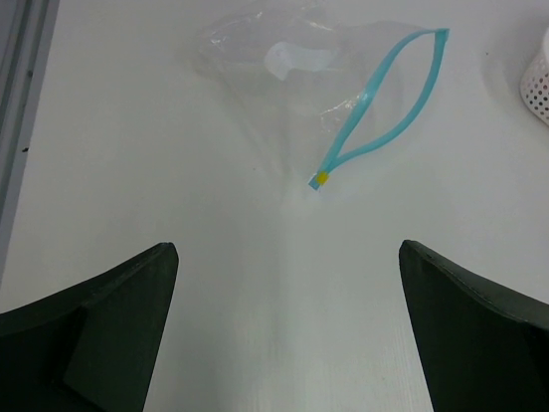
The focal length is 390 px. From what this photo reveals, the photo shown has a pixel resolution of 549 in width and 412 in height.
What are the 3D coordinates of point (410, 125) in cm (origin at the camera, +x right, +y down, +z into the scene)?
(19.0, -11.2, 53.7)

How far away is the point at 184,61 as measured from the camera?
53.0cm

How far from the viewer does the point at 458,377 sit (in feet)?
0.32

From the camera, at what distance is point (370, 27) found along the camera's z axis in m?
0.59

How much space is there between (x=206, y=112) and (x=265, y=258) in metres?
0.20

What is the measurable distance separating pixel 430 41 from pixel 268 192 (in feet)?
1.21

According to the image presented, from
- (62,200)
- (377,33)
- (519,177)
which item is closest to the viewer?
(62,200)

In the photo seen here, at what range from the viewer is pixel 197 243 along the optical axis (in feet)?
1.47

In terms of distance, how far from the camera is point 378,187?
49.9 cm

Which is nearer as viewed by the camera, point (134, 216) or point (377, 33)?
point (134, 216)

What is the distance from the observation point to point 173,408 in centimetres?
39.1

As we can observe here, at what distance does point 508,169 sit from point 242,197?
0.37 meters

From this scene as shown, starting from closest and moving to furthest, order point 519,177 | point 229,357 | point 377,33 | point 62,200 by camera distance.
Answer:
point 229,357, point 62,200, point 519,177, point 377,33

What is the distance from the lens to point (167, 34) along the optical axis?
54.3 cm

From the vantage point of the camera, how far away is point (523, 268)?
483 millimetres

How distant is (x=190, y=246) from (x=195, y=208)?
0.05 metres

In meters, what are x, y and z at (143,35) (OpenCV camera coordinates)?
(-0.182, -0.237, 0.538)

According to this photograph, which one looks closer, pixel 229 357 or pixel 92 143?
pixel 229 357

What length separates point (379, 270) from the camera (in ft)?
1.51

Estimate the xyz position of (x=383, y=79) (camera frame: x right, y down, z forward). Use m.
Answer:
(0.158, -0.184, 0.555)

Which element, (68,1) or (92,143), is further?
(68,1)

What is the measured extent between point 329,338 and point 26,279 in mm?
332
